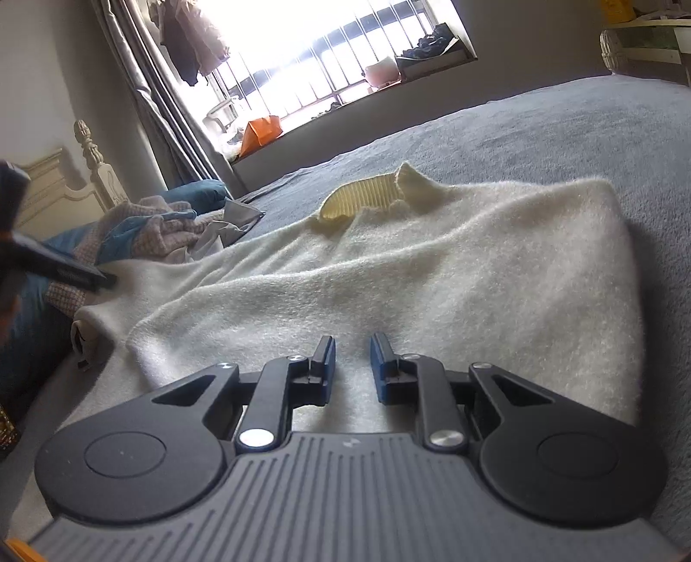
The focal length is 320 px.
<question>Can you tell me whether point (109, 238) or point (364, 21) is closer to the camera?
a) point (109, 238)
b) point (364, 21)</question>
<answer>a</answer>
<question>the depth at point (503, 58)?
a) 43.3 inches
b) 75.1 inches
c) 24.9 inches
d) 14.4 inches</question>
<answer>a</answer>
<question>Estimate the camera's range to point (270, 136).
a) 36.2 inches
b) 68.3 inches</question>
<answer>b</answer>
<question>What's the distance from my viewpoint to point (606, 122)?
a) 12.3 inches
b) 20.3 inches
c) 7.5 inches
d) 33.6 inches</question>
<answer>a</answer>
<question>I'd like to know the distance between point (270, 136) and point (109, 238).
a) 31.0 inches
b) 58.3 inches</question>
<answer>b</answer>
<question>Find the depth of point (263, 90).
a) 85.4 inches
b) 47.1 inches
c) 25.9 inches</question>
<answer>a</answer>
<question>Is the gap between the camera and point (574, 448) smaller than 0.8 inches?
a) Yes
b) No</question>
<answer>b</answer>
